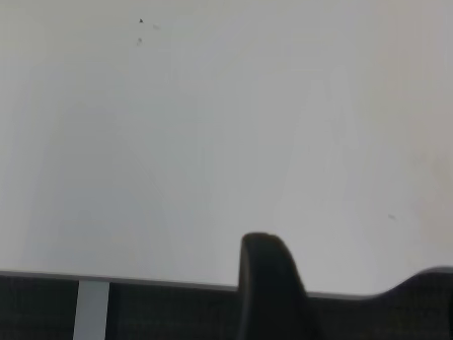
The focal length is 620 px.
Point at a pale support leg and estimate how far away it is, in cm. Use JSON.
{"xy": [89, 336], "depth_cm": 131.1}
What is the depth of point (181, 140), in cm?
52.2
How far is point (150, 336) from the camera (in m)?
1.324
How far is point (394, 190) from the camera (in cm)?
49.7
